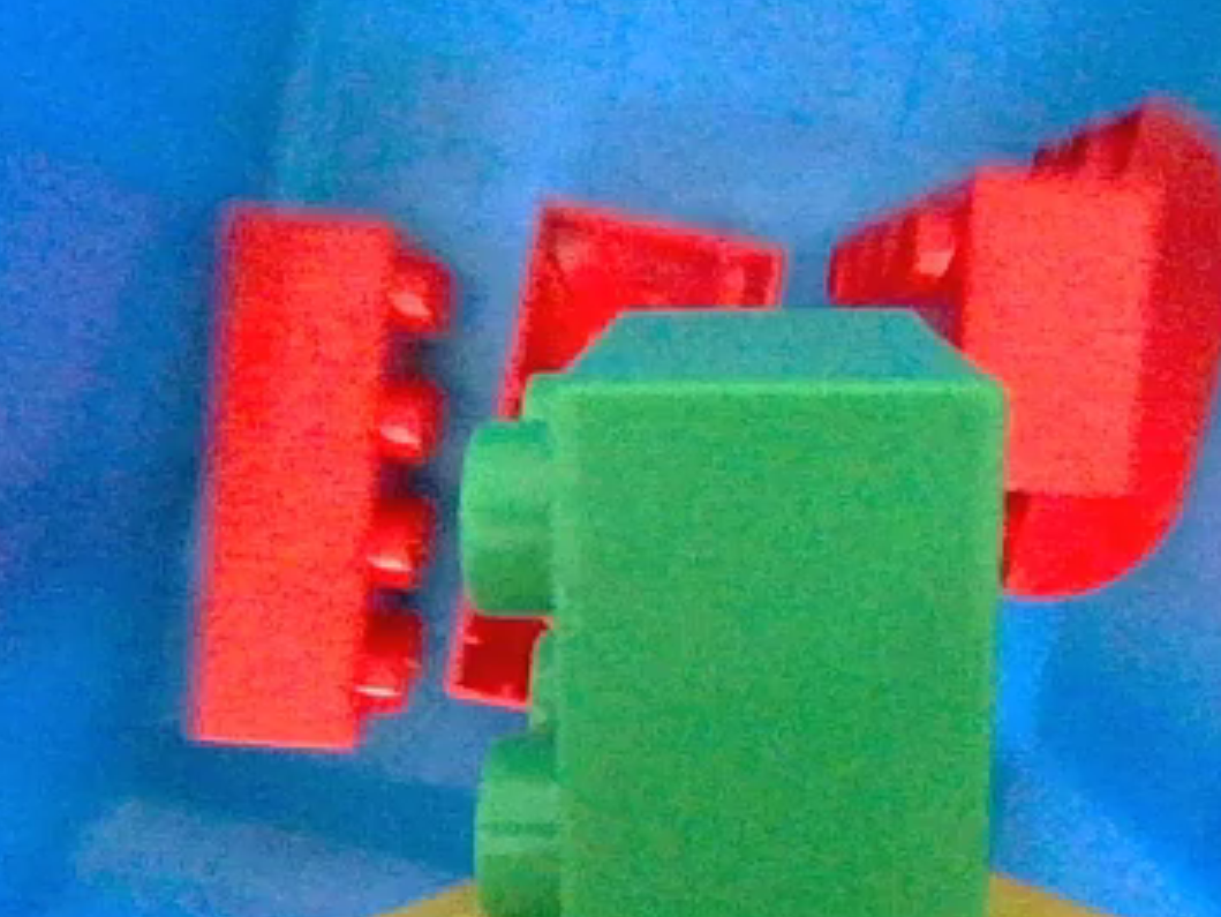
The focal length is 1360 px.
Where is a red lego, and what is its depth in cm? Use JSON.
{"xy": [316, 524], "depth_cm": 16.1}
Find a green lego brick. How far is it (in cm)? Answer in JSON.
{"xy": [748, 506], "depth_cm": 5.9}
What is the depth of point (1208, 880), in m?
0.148
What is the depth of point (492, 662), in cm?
17.3
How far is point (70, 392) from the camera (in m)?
0.136
